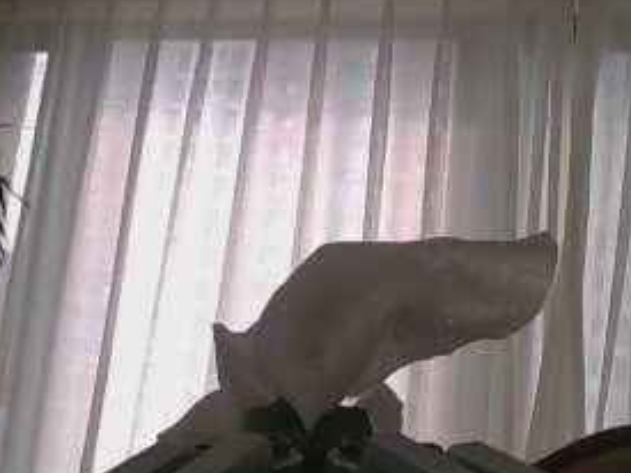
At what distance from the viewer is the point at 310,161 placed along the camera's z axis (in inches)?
106.07

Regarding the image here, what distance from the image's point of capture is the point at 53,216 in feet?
9.468

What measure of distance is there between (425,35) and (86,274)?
4.204 feet

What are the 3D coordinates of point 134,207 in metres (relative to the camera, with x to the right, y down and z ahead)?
(-0.574, -0.092, 2.812)

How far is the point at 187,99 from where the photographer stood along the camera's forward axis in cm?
284.9

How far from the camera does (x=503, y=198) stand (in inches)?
100.02

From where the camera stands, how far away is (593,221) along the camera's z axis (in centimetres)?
248.2

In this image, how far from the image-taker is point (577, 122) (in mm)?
2535

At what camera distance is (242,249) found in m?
2.693

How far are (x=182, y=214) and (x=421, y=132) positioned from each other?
2.515 feet

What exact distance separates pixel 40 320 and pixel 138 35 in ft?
3.248

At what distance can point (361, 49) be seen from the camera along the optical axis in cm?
273.8

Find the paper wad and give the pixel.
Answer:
(372, 324)

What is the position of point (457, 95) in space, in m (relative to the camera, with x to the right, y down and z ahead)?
(0.410, -0.412, 2.635)

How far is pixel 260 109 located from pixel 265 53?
0.182m
